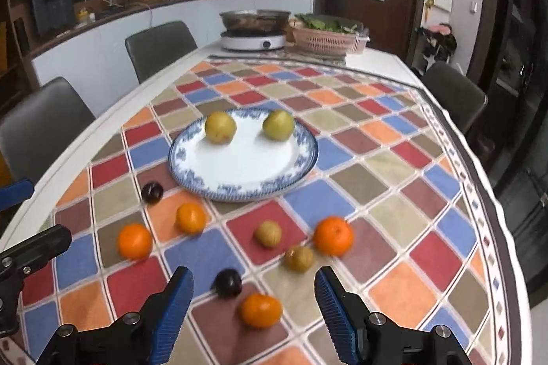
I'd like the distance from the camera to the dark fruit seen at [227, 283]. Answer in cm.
~20.5 centimeters
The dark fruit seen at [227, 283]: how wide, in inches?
~1.0 inches
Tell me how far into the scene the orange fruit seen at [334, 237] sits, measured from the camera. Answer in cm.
~22.2 centimeters
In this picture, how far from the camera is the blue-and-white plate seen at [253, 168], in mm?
~327 millimeters
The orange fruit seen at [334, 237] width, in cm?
~4.0 centimeters
